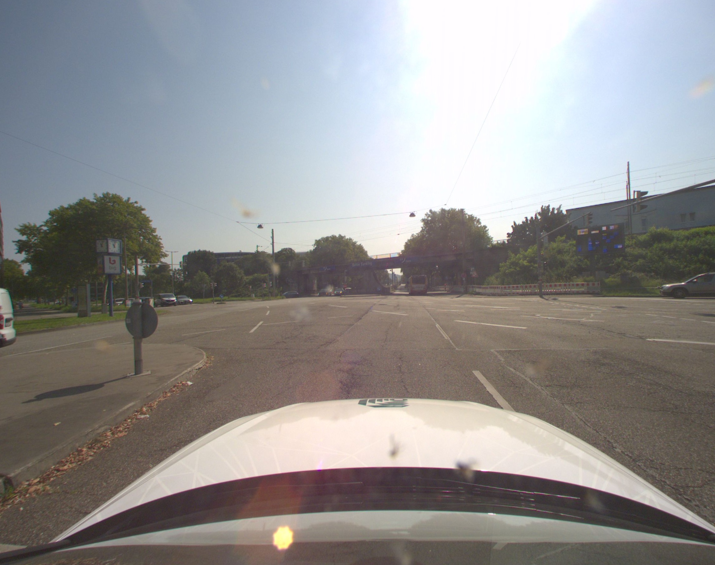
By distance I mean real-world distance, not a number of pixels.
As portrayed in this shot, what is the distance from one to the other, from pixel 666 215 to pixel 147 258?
267ft

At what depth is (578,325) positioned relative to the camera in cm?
939

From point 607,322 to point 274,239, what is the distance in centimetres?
5437

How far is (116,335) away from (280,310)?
8.49 m

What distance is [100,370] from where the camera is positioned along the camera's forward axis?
561cm

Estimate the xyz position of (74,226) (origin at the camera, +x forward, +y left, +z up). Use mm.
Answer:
(40723, 35401, 6915)

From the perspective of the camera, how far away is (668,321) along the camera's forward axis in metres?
9.37

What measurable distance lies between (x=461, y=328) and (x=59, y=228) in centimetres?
5070

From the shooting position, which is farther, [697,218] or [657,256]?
[697,218]

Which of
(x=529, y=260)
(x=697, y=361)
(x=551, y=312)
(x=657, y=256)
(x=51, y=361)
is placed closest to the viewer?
(x=697, y=361)

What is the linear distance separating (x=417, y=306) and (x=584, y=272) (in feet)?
74.5

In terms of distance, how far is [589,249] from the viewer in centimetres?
2845

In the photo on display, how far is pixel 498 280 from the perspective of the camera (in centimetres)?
3470

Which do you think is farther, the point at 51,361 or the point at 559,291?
the point at 559,291

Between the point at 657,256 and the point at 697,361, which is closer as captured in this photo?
the point at 697,361

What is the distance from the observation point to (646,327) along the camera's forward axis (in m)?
8.48

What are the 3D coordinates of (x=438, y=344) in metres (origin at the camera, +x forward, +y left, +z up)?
(7.36, -2.05, -1.53)

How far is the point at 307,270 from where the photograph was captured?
242 ft

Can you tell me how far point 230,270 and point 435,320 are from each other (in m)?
65.6

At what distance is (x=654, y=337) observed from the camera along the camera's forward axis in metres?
7.08

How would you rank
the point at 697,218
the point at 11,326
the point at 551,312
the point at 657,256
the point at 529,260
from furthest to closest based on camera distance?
the point at 697,218
the point at 529,260
the point at 657,256
the point at 551,312
the point at 11,326

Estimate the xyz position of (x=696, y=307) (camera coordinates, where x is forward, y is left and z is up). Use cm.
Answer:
(1271, -1558, -111)

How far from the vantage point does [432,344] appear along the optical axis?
7443 mm
